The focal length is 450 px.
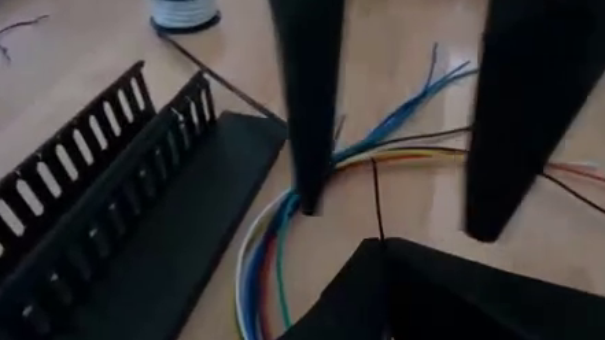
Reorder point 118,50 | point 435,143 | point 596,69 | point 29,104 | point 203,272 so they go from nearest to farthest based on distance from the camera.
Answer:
point 596,69
point 203,272
point 435,143
point 29,104
point 118,50

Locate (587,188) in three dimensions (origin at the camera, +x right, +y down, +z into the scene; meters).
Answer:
(0.179, 0.011, 0.260)

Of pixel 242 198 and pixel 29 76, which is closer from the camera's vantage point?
pixel 242 198

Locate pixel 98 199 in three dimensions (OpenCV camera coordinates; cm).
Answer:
(-9.5, 1.4, 21.9)

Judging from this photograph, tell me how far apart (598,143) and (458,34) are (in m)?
0.171

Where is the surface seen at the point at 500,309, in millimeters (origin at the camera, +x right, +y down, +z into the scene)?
(27, 19, 58)

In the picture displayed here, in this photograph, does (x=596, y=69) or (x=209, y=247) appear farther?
(x=209, y=247)

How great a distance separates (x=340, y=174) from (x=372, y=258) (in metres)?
0.192

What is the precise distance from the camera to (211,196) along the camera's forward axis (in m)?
0.266

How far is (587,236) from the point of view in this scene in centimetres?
23.3

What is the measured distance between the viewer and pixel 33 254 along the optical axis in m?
0.193

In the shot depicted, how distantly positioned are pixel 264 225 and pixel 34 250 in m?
0.107

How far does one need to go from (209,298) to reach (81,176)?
11.3 cm

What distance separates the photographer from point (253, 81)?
0.364m

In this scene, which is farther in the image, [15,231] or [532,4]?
[15,231]

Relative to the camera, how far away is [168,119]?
0.261 m

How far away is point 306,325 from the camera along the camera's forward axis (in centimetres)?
6.0

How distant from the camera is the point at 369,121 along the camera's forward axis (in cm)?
31.9

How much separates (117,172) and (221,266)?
7.0cm

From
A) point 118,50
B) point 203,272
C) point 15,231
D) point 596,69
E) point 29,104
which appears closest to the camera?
point 596,69

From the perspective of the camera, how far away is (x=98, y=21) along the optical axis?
0.451 m

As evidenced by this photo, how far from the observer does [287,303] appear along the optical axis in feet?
0.710

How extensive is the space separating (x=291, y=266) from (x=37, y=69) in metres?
0.295
